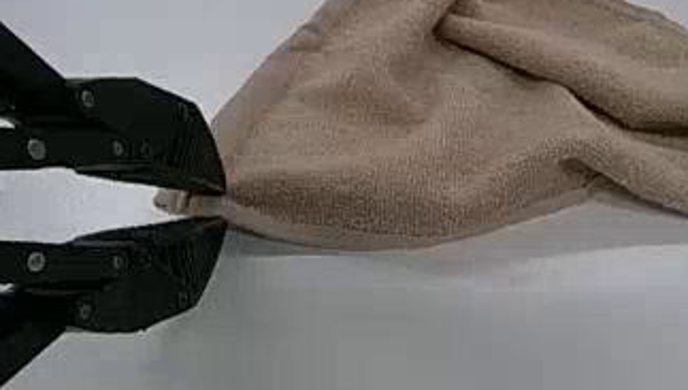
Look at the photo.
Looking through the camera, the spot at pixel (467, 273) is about 21.7 cm away.
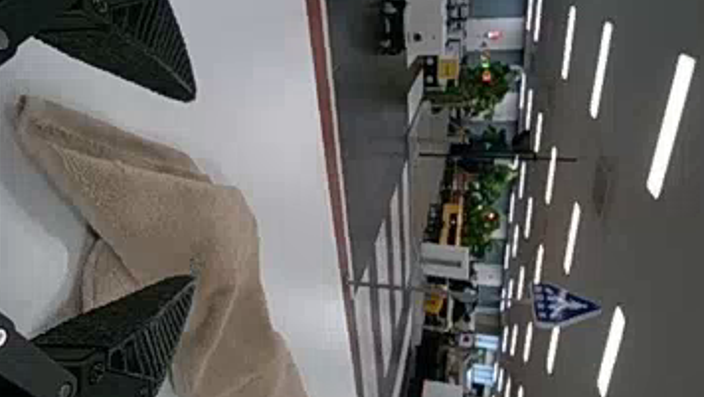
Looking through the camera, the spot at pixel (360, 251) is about 434.9 cm away.
